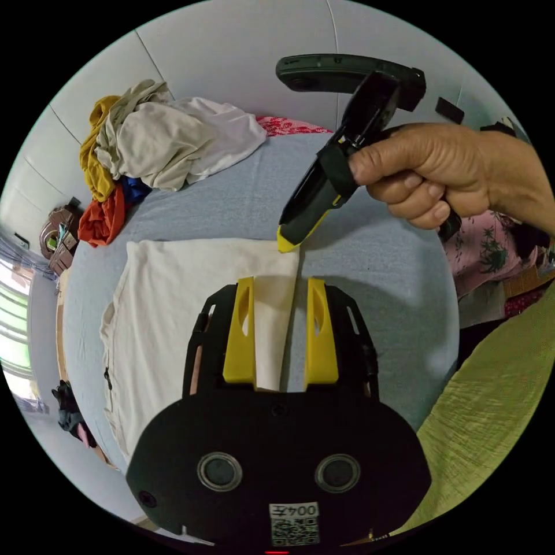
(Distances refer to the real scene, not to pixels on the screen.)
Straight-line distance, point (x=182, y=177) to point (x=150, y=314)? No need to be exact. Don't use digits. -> Thirteen inches.
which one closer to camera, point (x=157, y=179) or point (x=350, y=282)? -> Point (x=350, y=282).
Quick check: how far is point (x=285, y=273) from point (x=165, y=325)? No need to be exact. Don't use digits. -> Nine inches.
